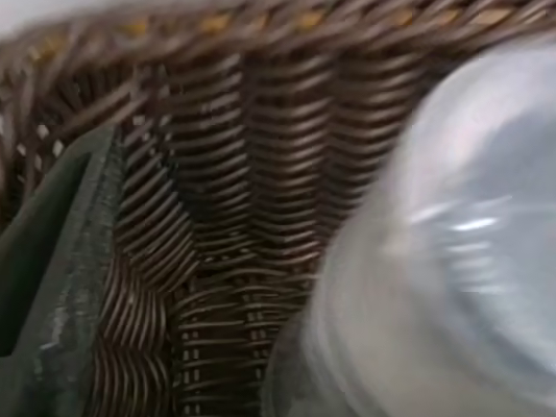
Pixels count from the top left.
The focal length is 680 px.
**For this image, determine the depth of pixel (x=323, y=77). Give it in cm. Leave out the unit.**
15.5

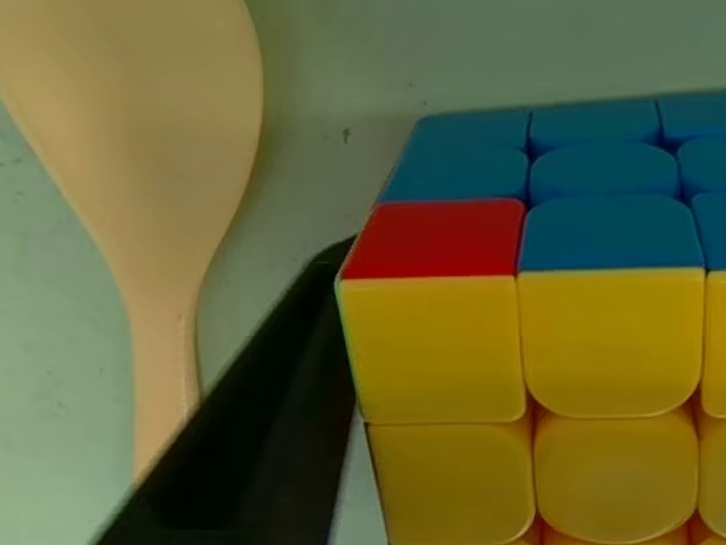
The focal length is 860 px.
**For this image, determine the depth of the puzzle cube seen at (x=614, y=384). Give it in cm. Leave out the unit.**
8.0

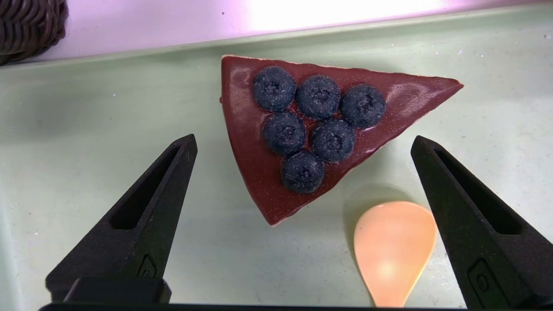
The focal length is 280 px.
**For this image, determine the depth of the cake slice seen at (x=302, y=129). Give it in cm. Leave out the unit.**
10.2

